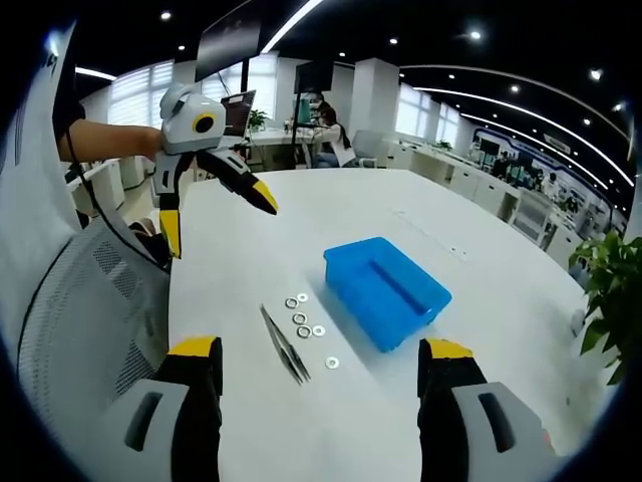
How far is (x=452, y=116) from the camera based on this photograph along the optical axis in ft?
15.60

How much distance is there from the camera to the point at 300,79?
1601mm

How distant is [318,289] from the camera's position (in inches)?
12.51

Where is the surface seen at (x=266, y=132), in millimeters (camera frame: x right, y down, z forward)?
(-797, -1607, 2622)

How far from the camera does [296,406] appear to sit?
17.1 cm

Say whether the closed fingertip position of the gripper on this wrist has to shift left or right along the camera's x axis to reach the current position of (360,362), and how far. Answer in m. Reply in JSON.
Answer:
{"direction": "right", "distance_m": 0.041}

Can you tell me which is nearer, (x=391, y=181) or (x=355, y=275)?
(x=355, y=275)

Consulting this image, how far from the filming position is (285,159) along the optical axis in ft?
7.95

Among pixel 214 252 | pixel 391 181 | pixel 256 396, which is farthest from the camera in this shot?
pixel 391 181

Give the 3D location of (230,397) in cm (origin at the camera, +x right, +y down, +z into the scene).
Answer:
(-9.7, 15.9, 16.6)

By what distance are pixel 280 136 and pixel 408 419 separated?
2.52m

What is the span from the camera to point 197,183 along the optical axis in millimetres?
694

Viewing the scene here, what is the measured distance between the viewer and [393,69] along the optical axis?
3.10 metres

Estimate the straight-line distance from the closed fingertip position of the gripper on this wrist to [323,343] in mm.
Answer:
129

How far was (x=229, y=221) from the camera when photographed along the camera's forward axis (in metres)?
0.47

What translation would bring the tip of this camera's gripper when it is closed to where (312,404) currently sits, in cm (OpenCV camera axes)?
(-1.5, 10.2, 4.9)

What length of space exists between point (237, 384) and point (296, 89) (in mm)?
2306

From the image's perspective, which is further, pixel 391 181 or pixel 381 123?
pixel 381 123

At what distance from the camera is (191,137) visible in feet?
0.61

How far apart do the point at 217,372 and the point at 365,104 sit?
179.43 inches

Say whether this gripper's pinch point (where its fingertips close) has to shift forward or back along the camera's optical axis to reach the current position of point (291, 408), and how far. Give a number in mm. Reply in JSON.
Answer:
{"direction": "forward", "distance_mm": 43}

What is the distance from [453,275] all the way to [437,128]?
646.6 centimetres

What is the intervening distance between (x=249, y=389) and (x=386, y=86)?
4.82 meters

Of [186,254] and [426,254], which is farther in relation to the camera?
[426,254]

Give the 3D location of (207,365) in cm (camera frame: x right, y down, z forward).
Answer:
(-5.3, 5.4, 7.5)

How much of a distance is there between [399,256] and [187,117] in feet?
1.17

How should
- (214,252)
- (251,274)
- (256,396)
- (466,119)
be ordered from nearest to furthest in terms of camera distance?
(256,396) → (251,274) → (214,252) → (466,119)
